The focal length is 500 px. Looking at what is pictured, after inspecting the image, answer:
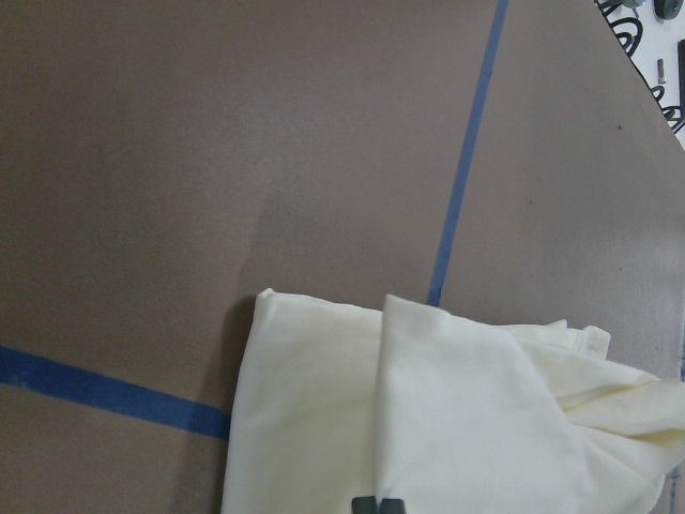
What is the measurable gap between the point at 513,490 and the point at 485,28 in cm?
26.8

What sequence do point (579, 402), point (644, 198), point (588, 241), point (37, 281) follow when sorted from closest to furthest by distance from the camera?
point (37, 281) < point (579, 402) < point (588, 241) < point (644, 198)

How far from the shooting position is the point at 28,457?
147mm

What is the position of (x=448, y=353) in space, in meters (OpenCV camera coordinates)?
(0.044, 0.039, 0.208)

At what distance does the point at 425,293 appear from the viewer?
26.3 centimetres

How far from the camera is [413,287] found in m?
0.257

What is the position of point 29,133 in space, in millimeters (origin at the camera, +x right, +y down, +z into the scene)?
(-96, -39, 152)

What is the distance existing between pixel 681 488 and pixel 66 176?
1.961 feet

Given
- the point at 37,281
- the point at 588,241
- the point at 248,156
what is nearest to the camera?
the point at 37,281

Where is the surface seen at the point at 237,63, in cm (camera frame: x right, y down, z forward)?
(-4.2, -7.9, 19.9)

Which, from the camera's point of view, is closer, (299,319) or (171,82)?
(171,82)

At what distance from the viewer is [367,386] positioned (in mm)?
228

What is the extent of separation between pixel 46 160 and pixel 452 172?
20.3 cm

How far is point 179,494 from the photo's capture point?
17.5 cm

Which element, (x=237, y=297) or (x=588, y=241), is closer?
(x=237, y=297)

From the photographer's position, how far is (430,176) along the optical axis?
0.272 meters

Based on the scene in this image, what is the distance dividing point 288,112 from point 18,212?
110 millimetres

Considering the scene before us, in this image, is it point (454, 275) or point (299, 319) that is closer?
point (299, 319)

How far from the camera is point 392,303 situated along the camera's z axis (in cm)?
19.6

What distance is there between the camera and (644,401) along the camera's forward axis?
0.907ft

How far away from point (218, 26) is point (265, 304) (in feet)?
0.363

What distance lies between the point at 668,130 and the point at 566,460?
0.434 metres

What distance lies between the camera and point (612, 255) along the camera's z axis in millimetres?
420
